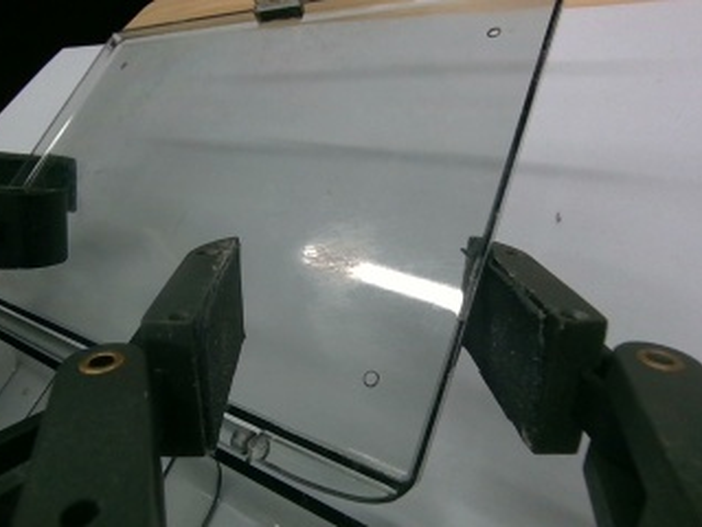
pixel (547,77) camera distance - 18.2 centimeters.
depth to pixel (676,330) - 11.9 centimeters.
depth to pixel (564,47) - 18.9 centimeters.
pixel (678,387) depth (from camera) - 6.0 centimeters.
distance camera to pixel (689,290) - 12.3 centimeters.
